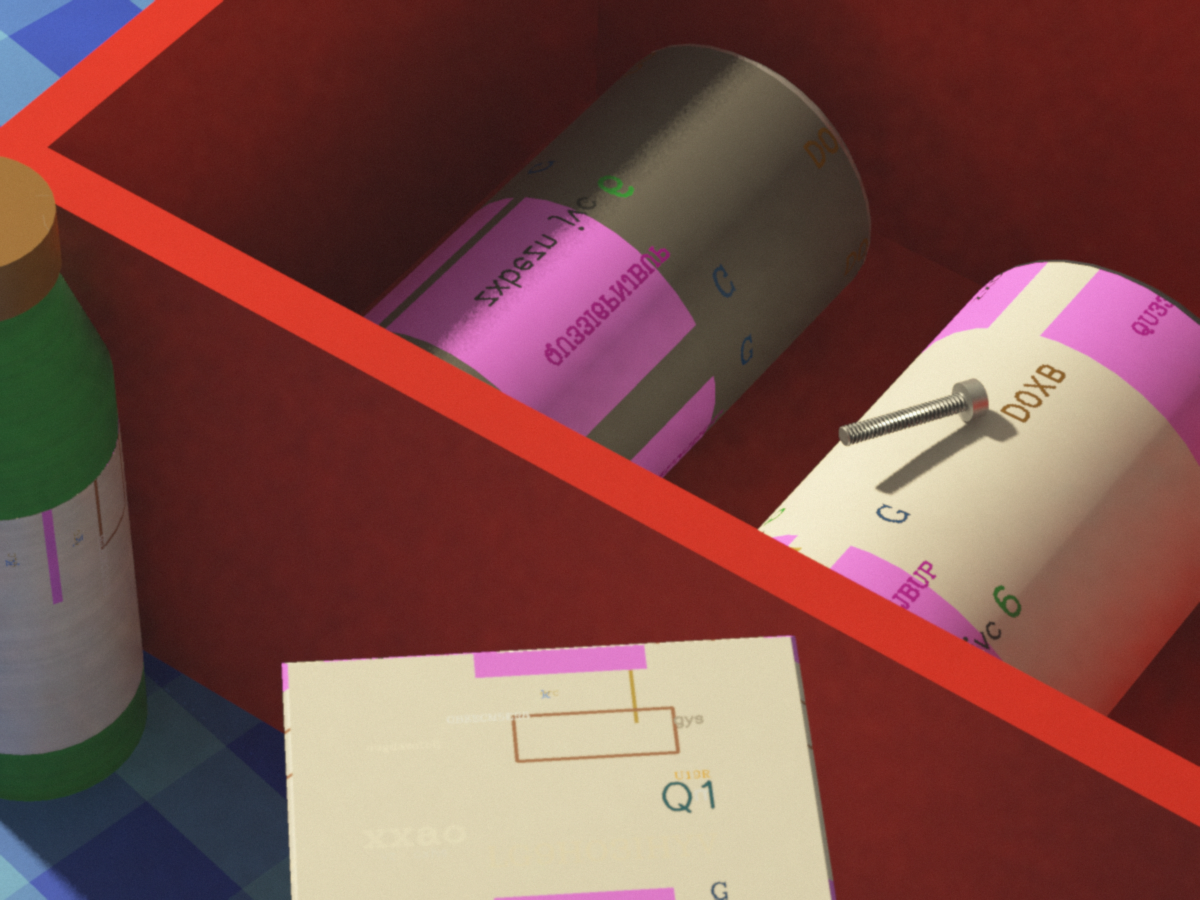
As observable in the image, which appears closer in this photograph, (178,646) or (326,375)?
(326,375)

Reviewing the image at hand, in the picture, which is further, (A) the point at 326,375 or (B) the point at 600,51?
(B) the point at 600,51

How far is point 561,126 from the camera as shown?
914mm

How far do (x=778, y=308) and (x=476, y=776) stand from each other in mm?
291

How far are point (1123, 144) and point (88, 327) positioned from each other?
23.3 centimetres

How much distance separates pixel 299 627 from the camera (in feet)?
2.51

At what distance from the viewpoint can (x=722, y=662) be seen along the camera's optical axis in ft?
1.83

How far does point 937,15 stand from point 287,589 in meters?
0.19

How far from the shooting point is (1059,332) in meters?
0.77

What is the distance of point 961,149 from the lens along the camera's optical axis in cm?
85.8

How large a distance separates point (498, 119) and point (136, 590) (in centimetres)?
15.3

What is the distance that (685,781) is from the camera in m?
0.54

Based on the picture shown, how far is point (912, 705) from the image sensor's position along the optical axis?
0.66 m

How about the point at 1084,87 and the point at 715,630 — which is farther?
the point at 1084,87

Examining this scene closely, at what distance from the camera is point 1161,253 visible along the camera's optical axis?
840mm

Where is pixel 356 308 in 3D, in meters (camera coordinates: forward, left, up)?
(0.869, 0.053, 0.031)

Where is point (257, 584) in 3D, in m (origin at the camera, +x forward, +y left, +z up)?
(0.766, 0.066, -0.026)
